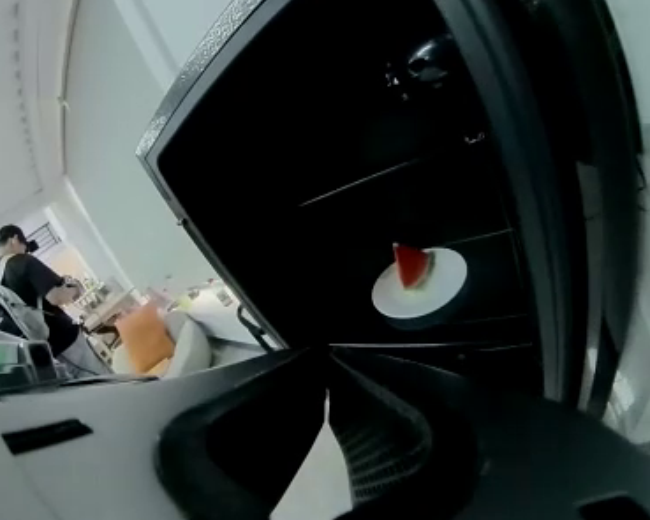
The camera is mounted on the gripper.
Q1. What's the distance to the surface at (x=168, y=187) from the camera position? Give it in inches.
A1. The surface at (x=168, y=187) sits about 11.9 inches away.

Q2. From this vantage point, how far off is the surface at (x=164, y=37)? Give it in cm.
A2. Looks like 58.9 centimetres.

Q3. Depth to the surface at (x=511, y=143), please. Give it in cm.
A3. Its depth is about 11.1 centimetres.

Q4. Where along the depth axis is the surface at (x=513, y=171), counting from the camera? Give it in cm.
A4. Estimated at 11.6 centimetres.

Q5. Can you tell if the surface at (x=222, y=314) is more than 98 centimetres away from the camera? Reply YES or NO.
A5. YES

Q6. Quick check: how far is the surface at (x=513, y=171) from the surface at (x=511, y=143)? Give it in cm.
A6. Looks like 1.5 centimetres.

